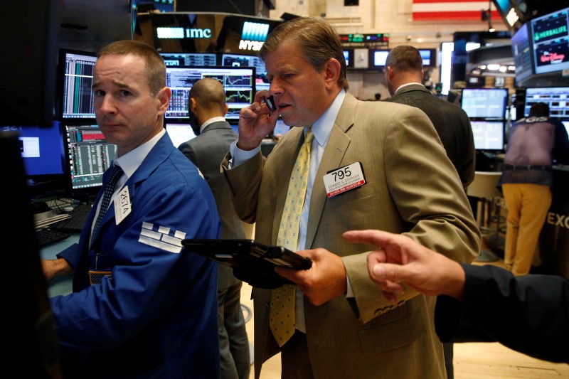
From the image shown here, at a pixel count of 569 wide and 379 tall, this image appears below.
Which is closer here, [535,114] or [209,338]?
[209,338]

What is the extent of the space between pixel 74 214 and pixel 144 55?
1.26 meters

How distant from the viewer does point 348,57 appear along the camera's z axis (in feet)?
40.6

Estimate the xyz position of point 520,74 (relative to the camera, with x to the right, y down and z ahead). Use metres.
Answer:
(3.41, -1.66, 6.55)

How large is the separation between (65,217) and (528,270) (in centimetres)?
449

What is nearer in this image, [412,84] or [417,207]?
[417,207]

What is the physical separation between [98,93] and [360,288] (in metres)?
1.06

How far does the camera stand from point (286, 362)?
5.16 feet

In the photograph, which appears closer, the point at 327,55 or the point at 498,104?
the point at 327,55

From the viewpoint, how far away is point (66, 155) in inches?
102

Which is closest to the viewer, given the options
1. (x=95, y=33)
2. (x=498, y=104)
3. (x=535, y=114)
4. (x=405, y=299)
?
(x=405, y=299)

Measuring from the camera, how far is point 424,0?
510 inches

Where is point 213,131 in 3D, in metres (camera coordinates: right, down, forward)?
(-0.45, -0.37, 2.86)

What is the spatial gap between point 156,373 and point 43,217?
1463 mm

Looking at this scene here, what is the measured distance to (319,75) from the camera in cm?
149

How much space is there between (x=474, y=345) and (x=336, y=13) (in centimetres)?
1229

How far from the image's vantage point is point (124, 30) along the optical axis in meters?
2.88

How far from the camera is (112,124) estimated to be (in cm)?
148

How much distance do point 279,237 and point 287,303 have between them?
0.21 m

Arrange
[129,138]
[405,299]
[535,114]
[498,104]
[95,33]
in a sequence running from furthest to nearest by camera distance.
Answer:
[498,104] > [535,114] > [95,33] > [129,138] > [405,299]

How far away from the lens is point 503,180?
484 cm

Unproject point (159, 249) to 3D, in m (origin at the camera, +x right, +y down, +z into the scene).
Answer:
(-0.33, 0.16, 1.21)

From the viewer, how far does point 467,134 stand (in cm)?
303
